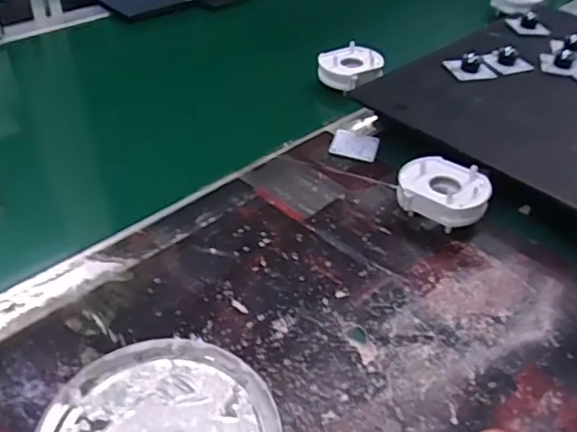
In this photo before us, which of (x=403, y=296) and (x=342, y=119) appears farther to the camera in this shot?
(x=342, y=119)

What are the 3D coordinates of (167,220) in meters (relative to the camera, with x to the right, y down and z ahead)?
(-0.098, 0.004, 0.454)

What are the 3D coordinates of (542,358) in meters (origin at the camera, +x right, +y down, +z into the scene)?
(0.167, 0.093, 0.367)

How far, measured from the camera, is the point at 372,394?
341 mm

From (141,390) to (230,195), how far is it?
0.635 ft

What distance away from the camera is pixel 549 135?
1.638 ft

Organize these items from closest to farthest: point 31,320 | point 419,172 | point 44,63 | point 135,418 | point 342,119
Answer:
point 135,418
point 31,320
point 419,172
point 342,119
point 44,63

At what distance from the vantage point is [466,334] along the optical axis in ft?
1.243

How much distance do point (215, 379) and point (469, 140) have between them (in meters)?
0.303

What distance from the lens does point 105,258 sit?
41.5 centimetres

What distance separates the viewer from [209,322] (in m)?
0.374

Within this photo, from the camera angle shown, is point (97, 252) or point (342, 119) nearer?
point (97, 252)

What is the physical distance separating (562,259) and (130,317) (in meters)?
0.329

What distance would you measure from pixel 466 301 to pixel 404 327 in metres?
0.055

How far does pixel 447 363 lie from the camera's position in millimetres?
360

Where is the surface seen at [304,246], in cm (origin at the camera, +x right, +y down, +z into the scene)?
(1.2, 2.4, 43.6)

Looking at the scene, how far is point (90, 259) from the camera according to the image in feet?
1.357

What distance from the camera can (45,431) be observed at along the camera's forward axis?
0.308 m

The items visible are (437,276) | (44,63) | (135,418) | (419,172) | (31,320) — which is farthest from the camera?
(44,63)

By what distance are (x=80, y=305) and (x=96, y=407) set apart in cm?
8.2

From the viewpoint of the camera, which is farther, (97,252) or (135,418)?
(97,252)

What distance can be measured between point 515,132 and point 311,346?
0.922ft

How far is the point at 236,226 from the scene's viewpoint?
44.9cm
